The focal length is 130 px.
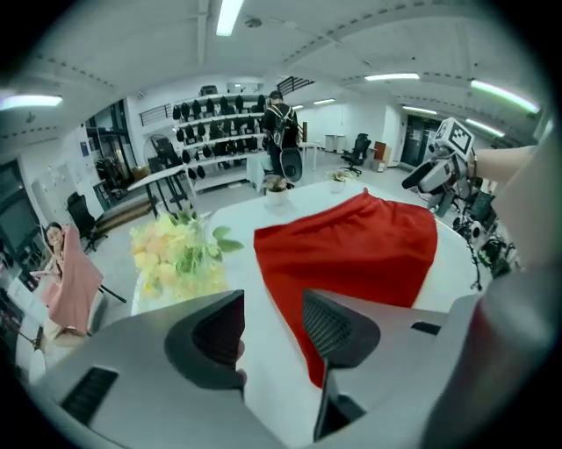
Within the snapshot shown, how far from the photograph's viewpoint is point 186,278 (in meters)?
0.160

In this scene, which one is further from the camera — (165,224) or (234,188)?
(234,188)

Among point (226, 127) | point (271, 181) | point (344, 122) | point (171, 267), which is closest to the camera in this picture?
point (171, 267)

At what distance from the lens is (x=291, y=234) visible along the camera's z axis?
0.843 ft

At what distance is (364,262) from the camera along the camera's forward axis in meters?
0.184

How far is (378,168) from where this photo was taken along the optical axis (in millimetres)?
3620

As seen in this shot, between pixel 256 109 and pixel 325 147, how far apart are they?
435.9 cm

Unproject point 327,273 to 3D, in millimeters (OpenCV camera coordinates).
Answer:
(73, 73, 186)

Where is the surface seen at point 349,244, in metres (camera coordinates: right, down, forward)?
(0.132, 0.036, 0.226)

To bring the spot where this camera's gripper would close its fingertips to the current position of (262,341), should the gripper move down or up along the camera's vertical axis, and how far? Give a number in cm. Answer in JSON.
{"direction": "down", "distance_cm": 8.6}

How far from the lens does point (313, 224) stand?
27.2cm

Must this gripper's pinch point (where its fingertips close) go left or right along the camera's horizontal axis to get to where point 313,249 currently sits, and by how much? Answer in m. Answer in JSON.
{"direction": "right", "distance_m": 0.052}

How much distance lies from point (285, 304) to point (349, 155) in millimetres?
3956

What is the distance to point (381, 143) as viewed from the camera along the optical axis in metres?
3.415

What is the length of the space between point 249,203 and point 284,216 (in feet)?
0.402

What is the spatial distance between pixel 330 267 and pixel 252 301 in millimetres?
125

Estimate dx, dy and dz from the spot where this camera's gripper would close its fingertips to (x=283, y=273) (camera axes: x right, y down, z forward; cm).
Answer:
(0.0, 2.0, 8.5)

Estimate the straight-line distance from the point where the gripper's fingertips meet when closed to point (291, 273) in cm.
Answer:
8.7

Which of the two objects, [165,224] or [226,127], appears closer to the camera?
[165,224]

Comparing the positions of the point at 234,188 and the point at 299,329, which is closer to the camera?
the point at 299,329

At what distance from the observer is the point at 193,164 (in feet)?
6.939

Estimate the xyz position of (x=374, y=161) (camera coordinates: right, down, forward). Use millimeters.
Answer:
(3238, -2127, 3641)

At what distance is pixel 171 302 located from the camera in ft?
0.468

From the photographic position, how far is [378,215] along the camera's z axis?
11.15 inches

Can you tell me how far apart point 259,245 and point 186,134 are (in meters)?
2.733

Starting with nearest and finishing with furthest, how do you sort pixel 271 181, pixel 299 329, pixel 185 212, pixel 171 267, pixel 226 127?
pixel 299 329
pixel 171 267
pixel 185 212
pixel 271 181
pixel 226 127

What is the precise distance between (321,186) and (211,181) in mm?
2788
